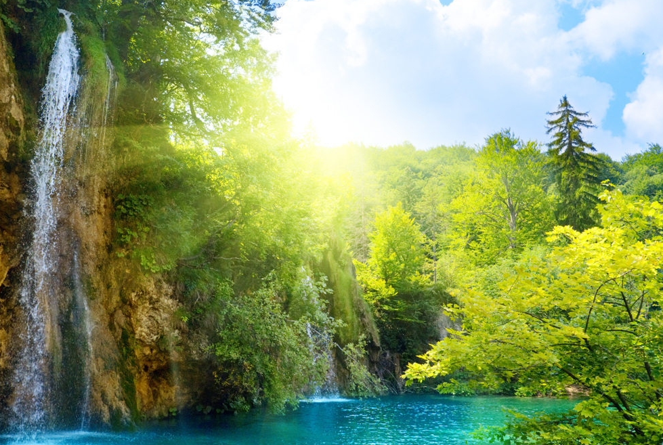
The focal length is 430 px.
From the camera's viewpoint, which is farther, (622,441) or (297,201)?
(297,201)

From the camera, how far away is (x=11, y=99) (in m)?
9.87

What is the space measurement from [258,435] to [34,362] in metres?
5.82

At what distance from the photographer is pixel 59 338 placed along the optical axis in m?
10.1

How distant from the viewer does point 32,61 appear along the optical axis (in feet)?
36.3

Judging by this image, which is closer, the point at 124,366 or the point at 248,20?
the point at 124,366

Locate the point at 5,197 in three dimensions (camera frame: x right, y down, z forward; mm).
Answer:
(-7631, -588, 9698)

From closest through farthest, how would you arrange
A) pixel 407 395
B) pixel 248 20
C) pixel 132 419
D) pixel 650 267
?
pixel 650 267 < pixel 132 419 < pixel 248 20 < pixel 407 395

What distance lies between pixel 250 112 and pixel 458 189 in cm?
3288

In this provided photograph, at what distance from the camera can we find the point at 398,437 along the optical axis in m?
11.8

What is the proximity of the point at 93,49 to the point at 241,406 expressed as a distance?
12.3m

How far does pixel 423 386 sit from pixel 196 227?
64.1ft

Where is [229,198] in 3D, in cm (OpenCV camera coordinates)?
(-356, -84, 1482)

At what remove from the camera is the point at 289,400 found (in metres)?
13.9

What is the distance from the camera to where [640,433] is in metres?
4.95

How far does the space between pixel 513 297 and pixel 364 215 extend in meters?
36.7

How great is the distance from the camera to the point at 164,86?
14.6 metres

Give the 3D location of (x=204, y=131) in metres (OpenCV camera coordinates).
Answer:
(-4.45, -3.17, 14.98)

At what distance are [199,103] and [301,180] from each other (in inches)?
183

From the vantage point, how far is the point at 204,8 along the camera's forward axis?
14.4 meters

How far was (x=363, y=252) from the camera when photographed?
3808 centimetres

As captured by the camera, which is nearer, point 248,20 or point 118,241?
point 118,241

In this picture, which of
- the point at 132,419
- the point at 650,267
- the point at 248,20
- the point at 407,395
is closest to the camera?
the point at 650,267
